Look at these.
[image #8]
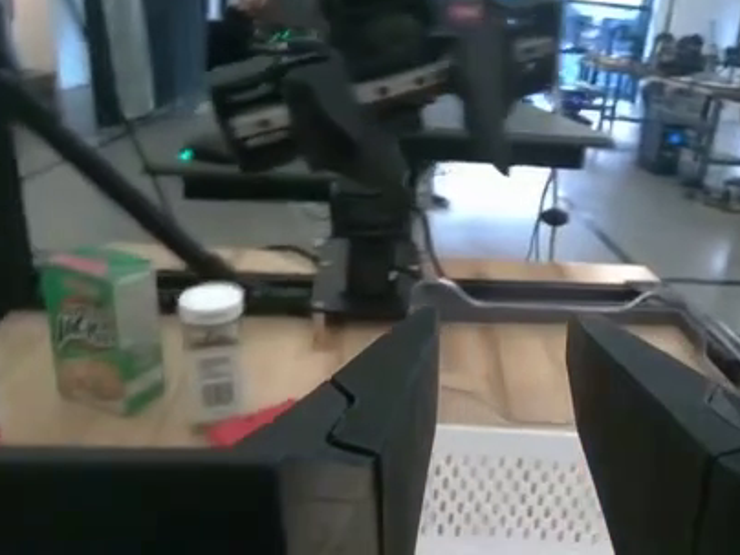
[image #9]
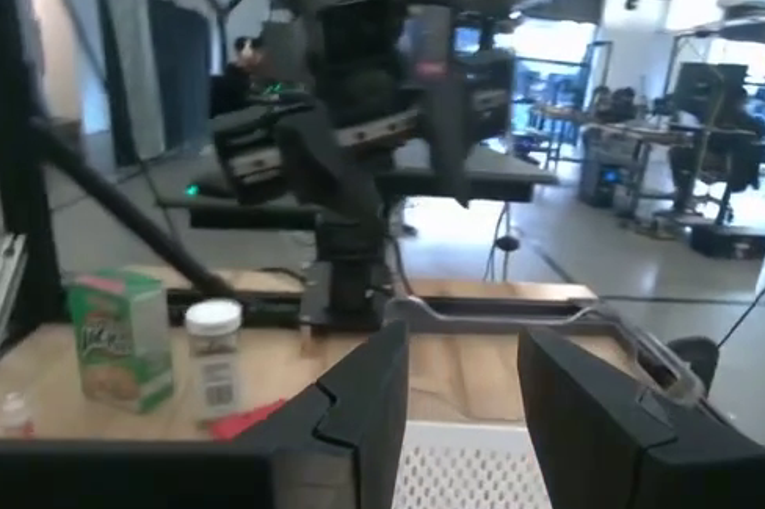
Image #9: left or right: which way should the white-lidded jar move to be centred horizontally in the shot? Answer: Right
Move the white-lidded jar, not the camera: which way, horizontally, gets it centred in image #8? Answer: Right
